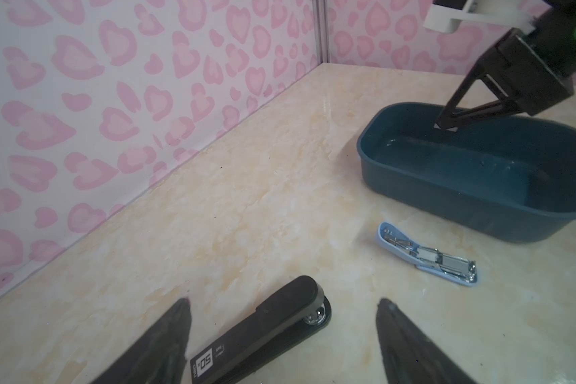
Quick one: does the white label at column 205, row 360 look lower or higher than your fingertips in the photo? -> Lower.
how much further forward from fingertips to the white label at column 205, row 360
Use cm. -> Approx. 6.2 centimetres.
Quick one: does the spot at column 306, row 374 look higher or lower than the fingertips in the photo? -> Lower.
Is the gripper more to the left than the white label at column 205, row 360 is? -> no
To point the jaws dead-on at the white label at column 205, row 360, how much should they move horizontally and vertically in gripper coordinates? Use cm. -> Left 7.1 centimetres, down 15.5 centimetres.
